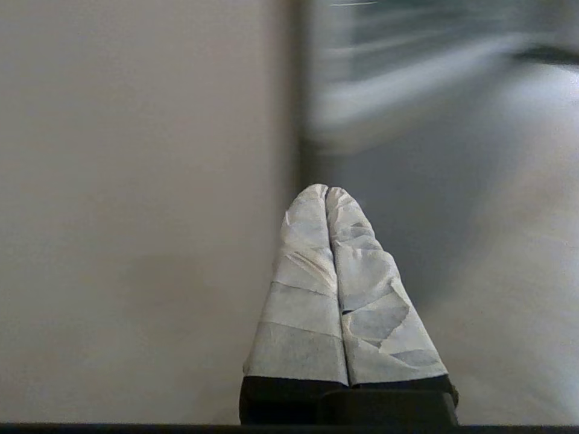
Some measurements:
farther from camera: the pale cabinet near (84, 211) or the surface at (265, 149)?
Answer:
surface at (265, 149)
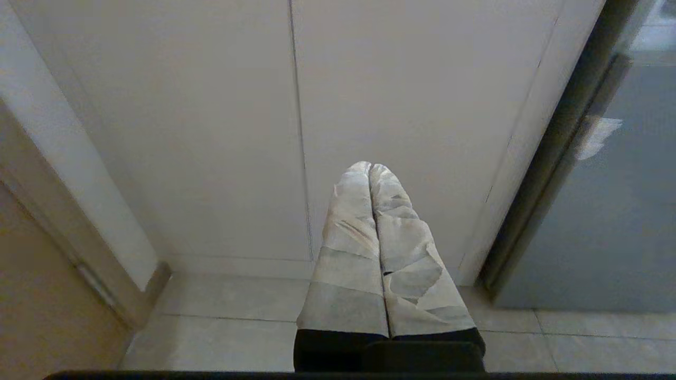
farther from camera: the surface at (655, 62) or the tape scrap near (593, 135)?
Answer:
tape scrap near (593, 135)
